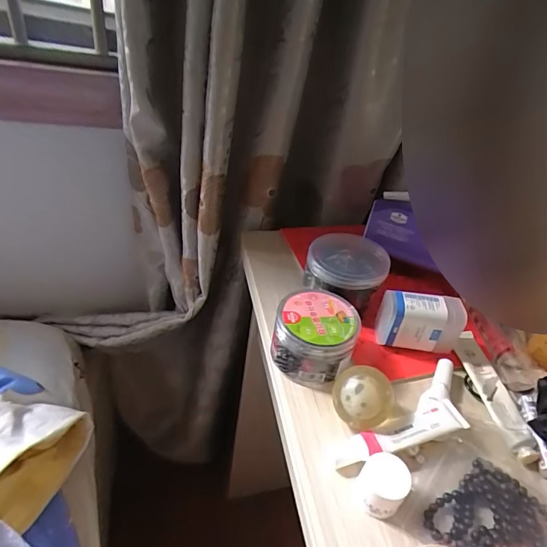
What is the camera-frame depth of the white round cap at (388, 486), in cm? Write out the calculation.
Edge pixels: (384, 452), (384, 519)
Physical size across the line of sight ≈ 5.4 cm
Size in pixels = 519 − 452 = 67 px
Focal length ≈ 420 px
Depth = focal length × physical size / size in pixels = 420 × 5.4 / 67 = 33.9 cm
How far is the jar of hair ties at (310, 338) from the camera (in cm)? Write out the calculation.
Edge pixels: (317, 289), (317, 388)
Physical size across the line of sight ≈ 10.2 cm
Size in pixels = 388 − 289 = 99 px
Depth = focal length × physical size / size in pixels = 420 × 10.2 / 99 = 43.3 cm
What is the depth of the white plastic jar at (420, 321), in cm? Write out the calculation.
Edge pixels: (376, 317), (465, 328)
Physical size across the line of sight ≈ 9.9 cm
Size in pixels = √((465 − 376)² + (328 − 317)²) = 90 px
Depth = focal length × physical size / size in pixels = 420 × 9.9 / 90 = 46.2 cm
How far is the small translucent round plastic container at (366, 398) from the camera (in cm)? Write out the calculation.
Edge pixels: (362, 365), (362, 430)
Physical size across the line of sight ≈ 6.0 cm
Size in pixels = 430 − 365 = 65 px
Depth = focal length × physical size / size in pixels = 420 × 6.0 / 65 = 38.8 cm
